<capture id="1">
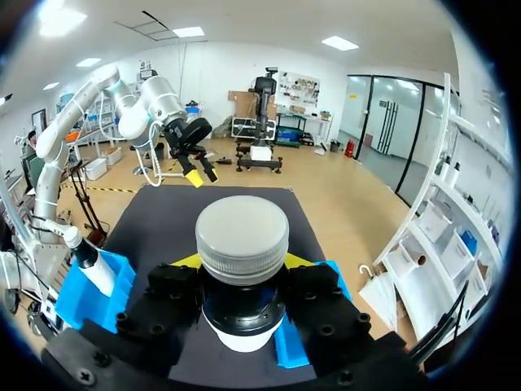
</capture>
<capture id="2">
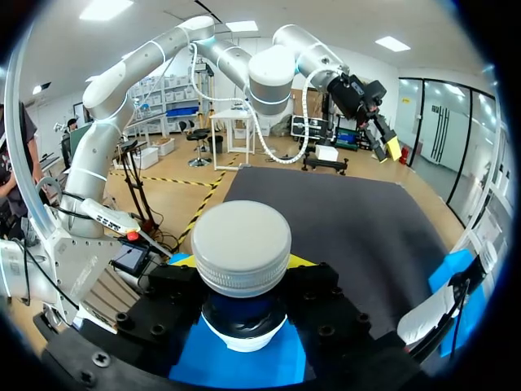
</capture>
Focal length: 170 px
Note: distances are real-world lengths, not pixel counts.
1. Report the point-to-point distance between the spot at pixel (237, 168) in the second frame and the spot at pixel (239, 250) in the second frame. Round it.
Best guess: 2.2 meters.
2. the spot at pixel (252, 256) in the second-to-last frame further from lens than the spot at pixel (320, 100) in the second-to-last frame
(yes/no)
no
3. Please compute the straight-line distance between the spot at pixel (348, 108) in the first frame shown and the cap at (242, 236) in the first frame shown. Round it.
About 5.2 meters apart.
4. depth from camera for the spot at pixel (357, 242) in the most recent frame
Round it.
Looks like 0.3 meters.
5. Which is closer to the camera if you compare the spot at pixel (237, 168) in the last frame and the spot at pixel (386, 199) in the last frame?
The spot at pixel (386, 199) in the last frame is nearer the lens.
